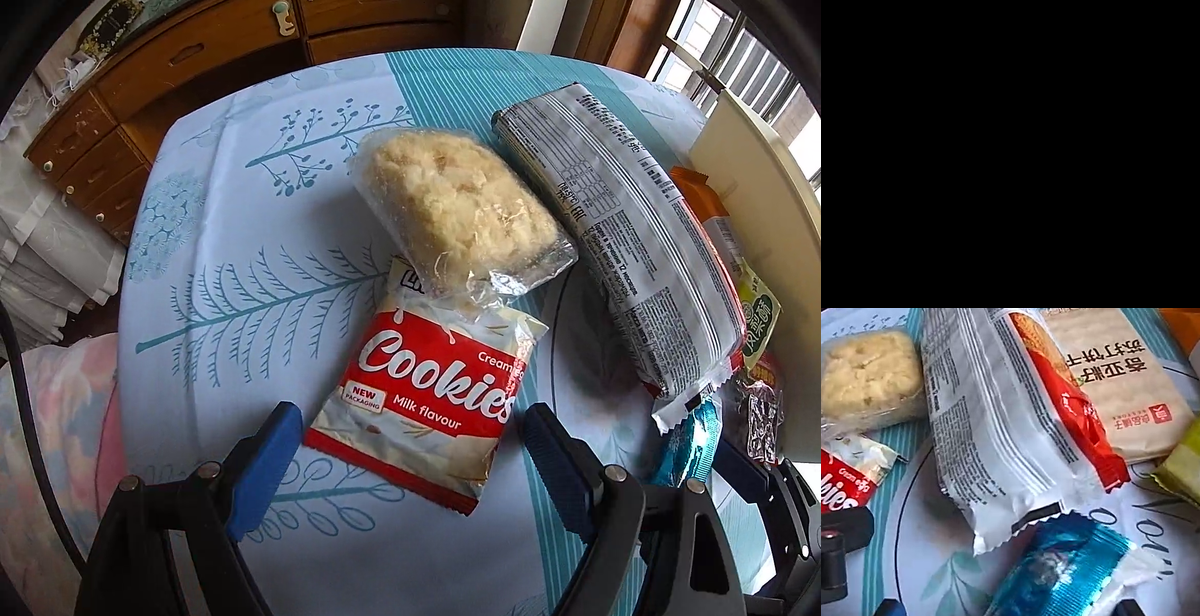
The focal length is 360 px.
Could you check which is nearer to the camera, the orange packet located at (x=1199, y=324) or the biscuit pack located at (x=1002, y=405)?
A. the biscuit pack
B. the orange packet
A
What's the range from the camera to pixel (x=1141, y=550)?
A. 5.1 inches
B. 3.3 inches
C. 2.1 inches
A
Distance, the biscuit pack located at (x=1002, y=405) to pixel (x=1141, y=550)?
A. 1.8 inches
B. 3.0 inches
B
